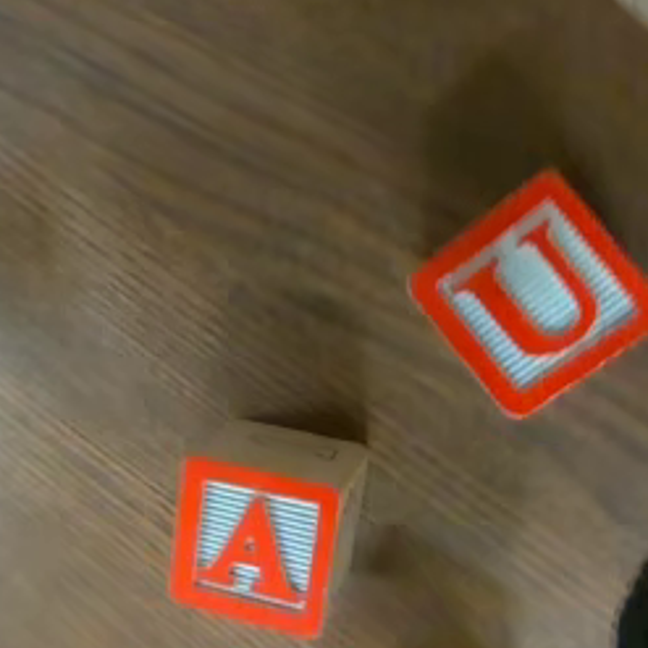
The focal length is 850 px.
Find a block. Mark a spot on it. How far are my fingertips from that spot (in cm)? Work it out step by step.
Where the fingertips would meet: at (218, 635), depth ≈ 9.5 cm
Block: at (539, 300), depth ≈ 13.7 cm
Forward = object depth − fingertip depth = 13.7 − 9.5 = 4.2 cm
Right of the fingertips ≈ 5.1 cm
Down from the fingertips ≈ -3.8 cm
Straight-line distance = √(forward² + right² + down²) = √(4.2² + 5.1² + (-3.8)²) = 7.6 cm
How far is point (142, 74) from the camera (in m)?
0.185
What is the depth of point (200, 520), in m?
0.162
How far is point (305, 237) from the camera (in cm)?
17.8
